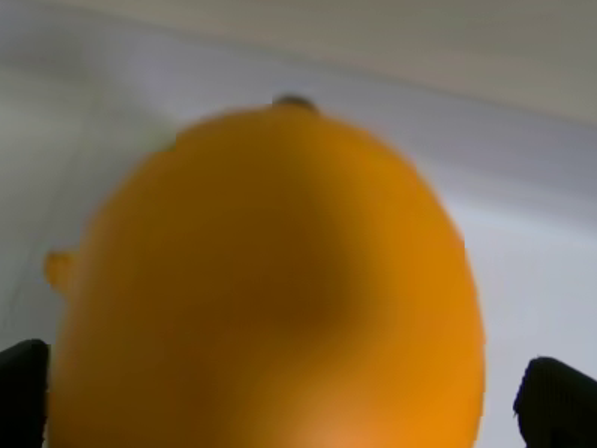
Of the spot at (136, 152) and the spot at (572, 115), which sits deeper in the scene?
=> The spot at (572, 115).
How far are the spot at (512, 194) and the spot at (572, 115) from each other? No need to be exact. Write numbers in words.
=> Sixty-one millimetres.
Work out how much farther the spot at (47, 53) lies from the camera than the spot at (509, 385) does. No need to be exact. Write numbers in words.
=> Thirty-three millimetres.
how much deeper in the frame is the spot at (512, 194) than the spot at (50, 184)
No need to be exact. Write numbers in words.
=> Thirty-seven millimetres.
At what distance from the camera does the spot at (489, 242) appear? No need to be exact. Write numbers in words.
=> Two hundred fourteen millimetres.
